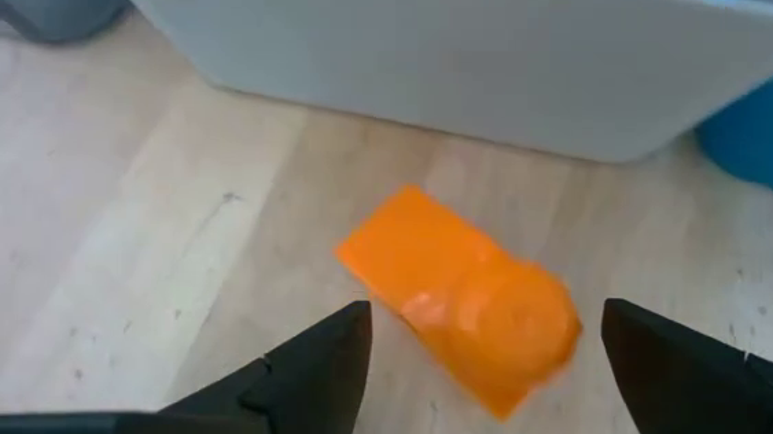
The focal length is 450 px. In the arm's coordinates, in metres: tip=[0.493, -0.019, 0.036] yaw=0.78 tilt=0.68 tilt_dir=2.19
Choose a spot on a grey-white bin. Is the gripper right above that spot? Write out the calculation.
Grey-white bin: pixel (479, 54)
Where the gripper would land: (461, 330)
Error right in the image ≈ -0.003 m
Error up in the image ≈ 0.059 m
Image right, in the arm's axes = (cos(yaw), sin(yaw)) = (cos(0.78), sin(0.78)) = (0.711, 0.703)
Image up, in the arm's axes = (-sin(yaw), cos(yaw)) = (-0.703, 0.711)
Move = error right × image right + error up × image up = -0.003 × (0.711, 0.703) + 0.059 × (-0.703, 0.711) = (-0.044, 0.040) m
Goal = tip + move = (0.493, -0.019) + (-0.044, 0.040) = (0.449, 0.021) m
Distance to move = √((-0.044)² + 0.040²) = 0.059 m
Lined up (within 0.02 m)? 0.059 ≥ 0.02, so no
